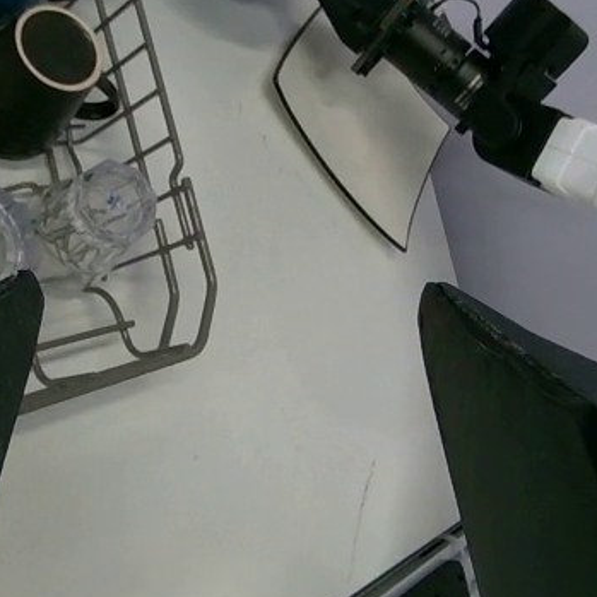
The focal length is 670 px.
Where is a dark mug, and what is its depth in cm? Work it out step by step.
Pixel: (23, 88)
Edges: (0, 33), (54, 139)
Span in pixels = sqrt((54 - 0)**2 + (139 - 33)**2) = 119 px
Actual span ~ 6.7 cm
Depth = focal length * actual span / span in pixels = 670 * 6.7 / 119 = 37.7 cm
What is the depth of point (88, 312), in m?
0.421
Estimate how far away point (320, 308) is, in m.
0.574
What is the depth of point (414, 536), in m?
0.583
